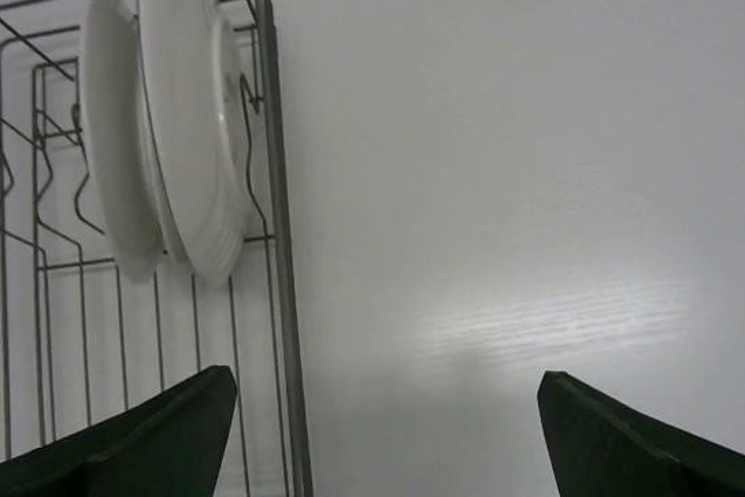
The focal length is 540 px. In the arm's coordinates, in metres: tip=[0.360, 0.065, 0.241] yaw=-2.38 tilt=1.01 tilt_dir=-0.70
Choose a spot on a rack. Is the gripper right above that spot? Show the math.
Rack: pixel (67, 344)
Going straight down, the gripper lands at: (446, 386)
Error right in the picture ≈ -0.305 m
Error up in the picture ≈ 0.035 m
Picture right, in the arm's axes = (cos(yaw), sin(yaw)) = (cos(-2.38), sin(-2.38)) = (-0.724, -0.690)
Picture up, in the arm's axes = (-sin(yaw), cos(yaw)) = (0.690, -0.724)
Move = error right × picture right + error up × picture up = -0.305 × (-0.724, -0.690) + 0.035 × (0.690, -0.724) = (0.245, 0.185) m
Goal = tip + move = (0.360, 0.065) + (0.245, 0.185) = (0.605, 0.250) m
Length of the move = √(0.245² + 0.185²) = 0.307 m
Lined up (within 0.02 m)? 0.307 ≥ 0.02, so no
